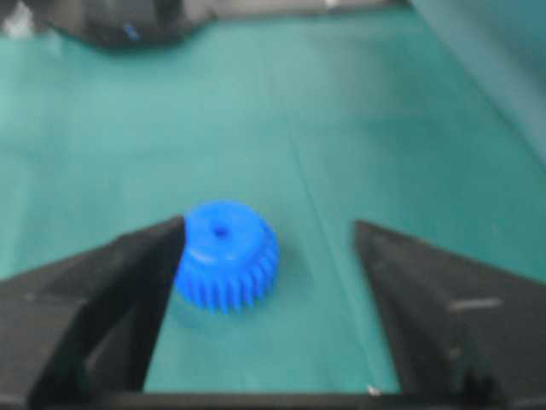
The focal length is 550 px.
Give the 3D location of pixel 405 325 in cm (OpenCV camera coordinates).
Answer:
(3.1, 2.6, 12.7)

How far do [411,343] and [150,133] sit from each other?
45.6 centimetres

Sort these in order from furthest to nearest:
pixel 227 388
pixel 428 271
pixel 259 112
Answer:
pixel 259 112 > pixel 227 388 > pixel 428 271

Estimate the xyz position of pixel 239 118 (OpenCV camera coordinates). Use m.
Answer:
(-0.031, -0.096, 0.562)

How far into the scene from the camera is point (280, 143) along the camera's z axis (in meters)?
0.532

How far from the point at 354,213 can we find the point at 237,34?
0.327 m

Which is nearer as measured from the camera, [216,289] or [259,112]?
[216,289]

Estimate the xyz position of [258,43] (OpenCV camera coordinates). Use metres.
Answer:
(-0.014, -0.203, 0.667)

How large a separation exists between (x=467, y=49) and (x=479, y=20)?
0.032 meters

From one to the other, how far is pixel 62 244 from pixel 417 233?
28.3 centimetres

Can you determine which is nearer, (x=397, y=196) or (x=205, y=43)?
(x=397, y=196)

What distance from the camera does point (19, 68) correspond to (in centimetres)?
62.0

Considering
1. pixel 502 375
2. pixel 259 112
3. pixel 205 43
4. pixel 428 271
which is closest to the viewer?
pixel 502 375

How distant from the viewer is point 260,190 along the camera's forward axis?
484 millimetres

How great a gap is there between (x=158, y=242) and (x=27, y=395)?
6.2 cm

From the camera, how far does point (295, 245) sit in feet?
1.439

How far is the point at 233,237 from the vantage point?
385mm

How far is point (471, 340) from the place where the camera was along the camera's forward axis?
0.091 metres

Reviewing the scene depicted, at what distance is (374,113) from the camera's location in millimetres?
569

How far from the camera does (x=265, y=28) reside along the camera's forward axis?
0.693 metres

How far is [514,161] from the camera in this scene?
0.515 m

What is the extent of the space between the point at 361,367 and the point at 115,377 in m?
0.270
